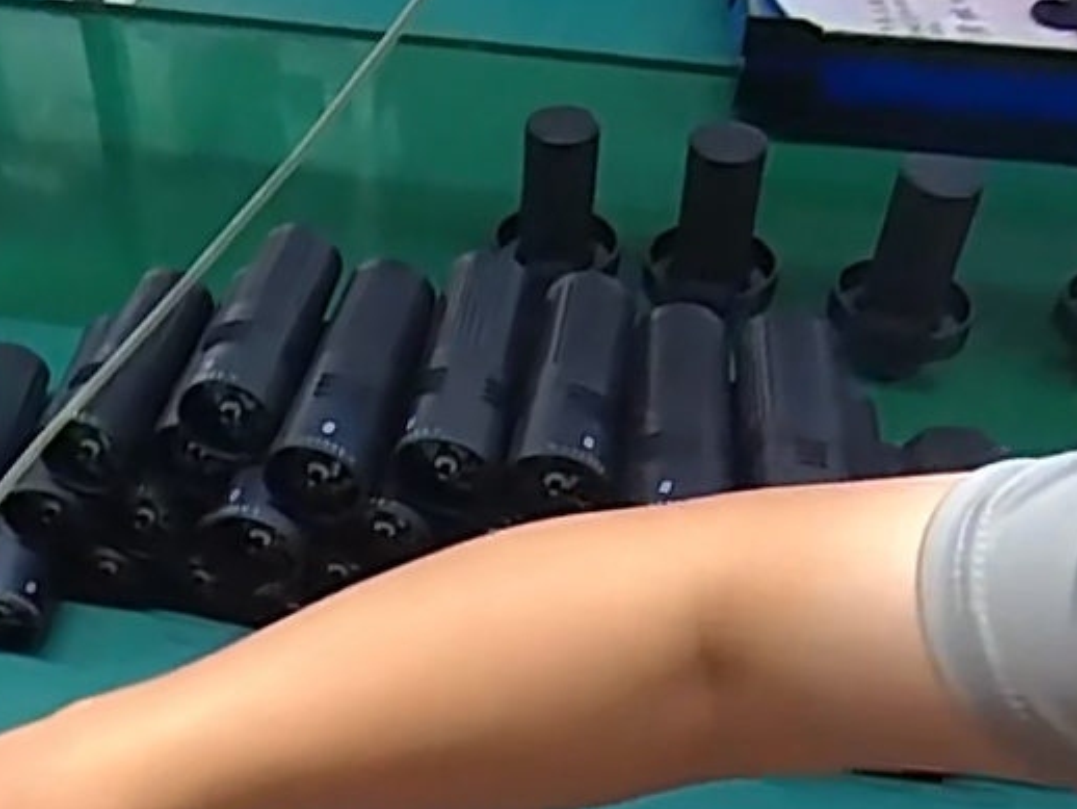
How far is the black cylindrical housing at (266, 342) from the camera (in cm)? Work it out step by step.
Edge pixels: (312, 230), (205, 449)
Actual size ≈ 14.3 cm
Size in the image = √((312 - 205)² + (449 - 230)²) = 244 px
Focal length ≈ 1250 px
Depth = focal length × actual size / size in the image = 1250 × 14.3 / 244 = 73.3 cm
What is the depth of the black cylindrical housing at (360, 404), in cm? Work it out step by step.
Edge pixels: (411, 266), (300, 515)
Actual size ≈ 15.3 cm
Size in the image = √((411 - 300)² + (515 - 266)²) = 273 px
Depth = focal length × actual size / size in the image = 1250 × 15.3 / 273 = 70.1 cm
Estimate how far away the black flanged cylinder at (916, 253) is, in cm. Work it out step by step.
Edge pixels: (915, 154), (893, 380)
Actual size ≈ 16.6 cm
Size in the image = √((915 - 893)² + (380 - 154)²) = 227 px
Depth = focal length × actual size / size in the image = 1250 × 16.6 / 227 = 91.4 cm
